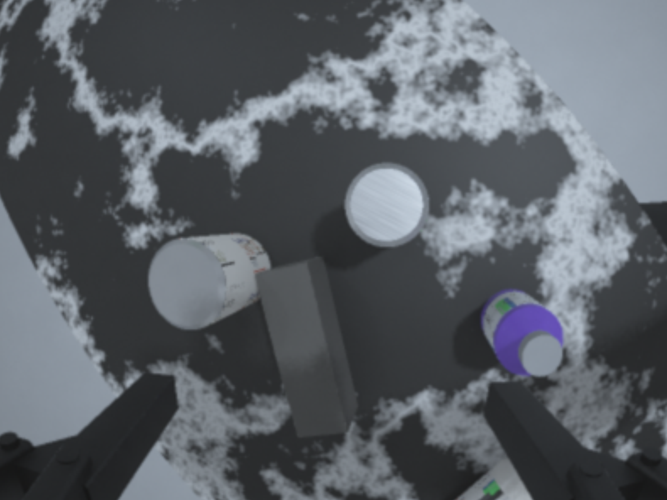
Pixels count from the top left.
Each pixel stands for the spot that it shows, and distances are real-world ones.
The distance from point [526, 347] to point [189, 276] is 25.3 cm.
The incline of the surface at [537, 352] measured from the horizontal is 0 degrees.
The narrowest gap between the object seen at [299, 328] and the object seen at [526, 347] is 13.5 cm.
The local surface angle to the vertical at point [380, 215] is 90 degrees.
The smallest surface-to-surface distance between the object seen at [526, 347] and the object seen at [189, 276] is 20.8 cm.
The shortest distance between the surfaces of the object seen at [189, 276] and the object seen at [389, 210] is 10.7 cm.
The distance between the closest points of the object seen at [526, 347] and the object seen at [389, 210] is 9.5 cm.
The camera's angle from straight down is 12 degrees.
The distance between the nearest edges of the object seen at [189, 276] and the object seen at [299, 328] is 0.5 cm.
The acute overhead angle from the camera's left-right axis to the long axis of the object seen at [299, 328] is 77 degrees.
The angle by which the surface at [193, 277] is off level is 0 degrees.
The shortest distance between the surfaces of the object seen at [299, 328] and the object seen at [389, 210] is 5.7 cm.
